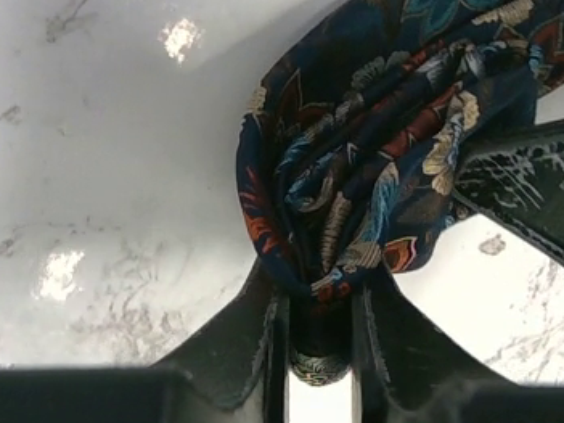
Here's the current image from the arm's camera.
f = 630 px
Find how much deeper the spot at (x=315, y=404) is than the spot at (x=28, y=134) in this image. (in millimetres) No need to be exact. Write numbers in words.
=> Seventy-four millimetres.
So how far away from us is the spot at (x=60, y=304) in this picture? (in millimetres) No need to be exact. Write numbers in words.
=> One hundred fifty millimetres.
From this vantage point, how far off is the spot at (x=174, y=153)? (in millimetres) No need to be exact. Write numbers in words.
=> One hundred forty-three millimetres.
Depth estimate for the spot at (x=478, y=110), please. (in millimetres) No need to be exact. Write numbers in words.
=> One hundred thirty-nine millimetres.
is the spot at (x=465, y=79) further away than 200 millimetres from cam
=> No.
